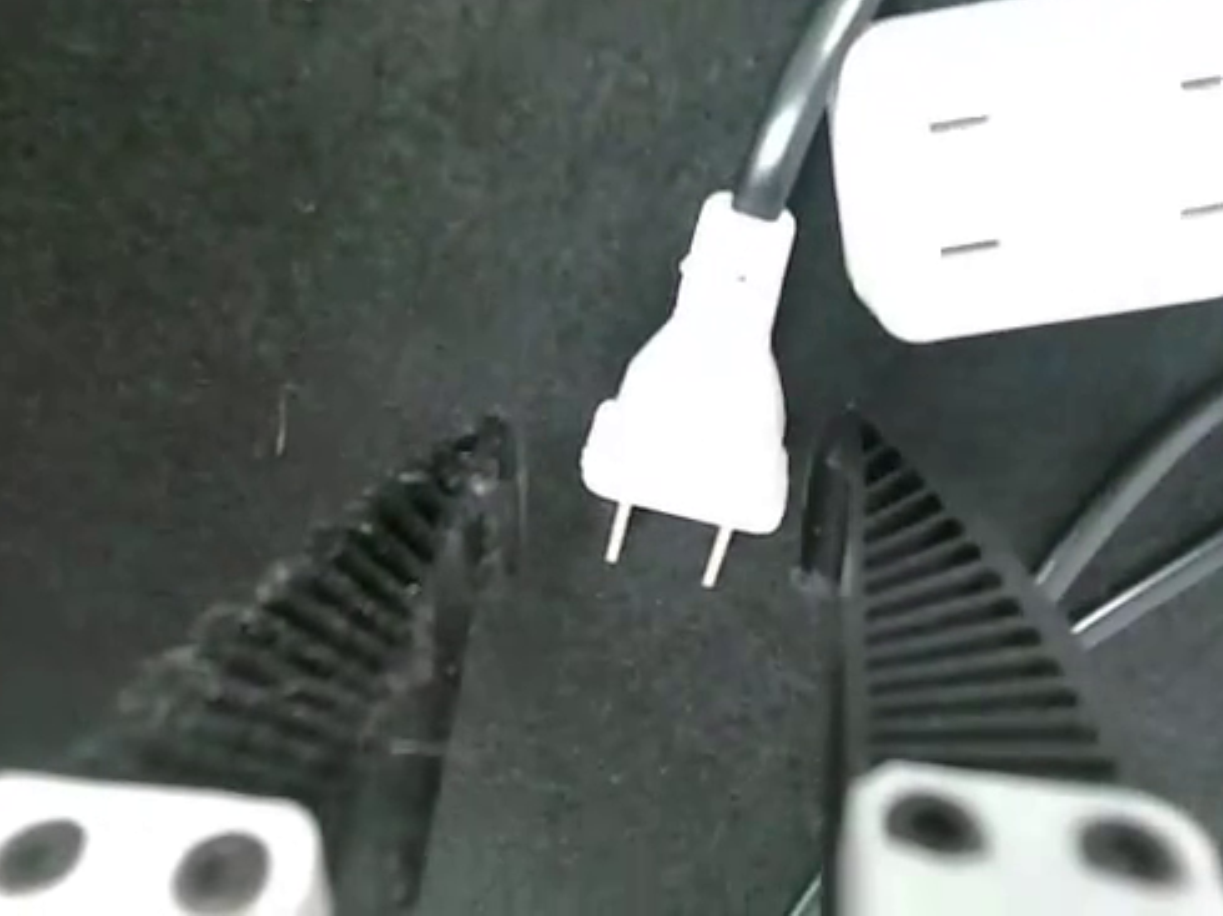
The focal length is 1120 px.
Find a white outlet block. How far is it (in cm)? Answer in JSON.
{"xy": [1121, 143], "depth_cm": 10.0}
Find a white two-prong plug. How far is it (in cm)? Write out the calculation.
Pixel: (695, 405)
Edges: (674, 516), (746, 215)
Size in pixels = √((746 − 674)² + (516 − 215)²) = 309 px
True size ≈ 3.5 cm
Distance = focal length × true size / size in pixels = 1120 × 3.5 / 309 = 12.7 cm
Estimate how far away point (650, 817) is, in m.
0.168
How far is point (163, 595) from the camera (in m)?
0.150
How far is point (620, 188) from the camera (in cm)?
12.2
